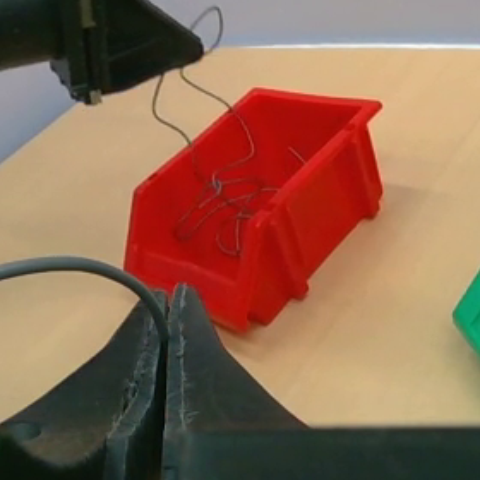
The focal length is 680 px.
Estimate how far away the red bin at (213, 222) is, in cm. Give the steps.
Real size ≈ 12.9 cm
Edges: (197, 137), (329, 252)
Size in the image = sqrt((329 - 197)^2 + (252 - 137)^2) = 175 px
Depth = focal length * real size / size in the image = 680 * 12.9 / 175 = 50.1 cm
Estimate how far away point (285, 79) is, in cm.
71.7
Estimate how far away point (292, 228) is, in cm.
42.2
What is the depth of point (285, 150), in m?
0.551
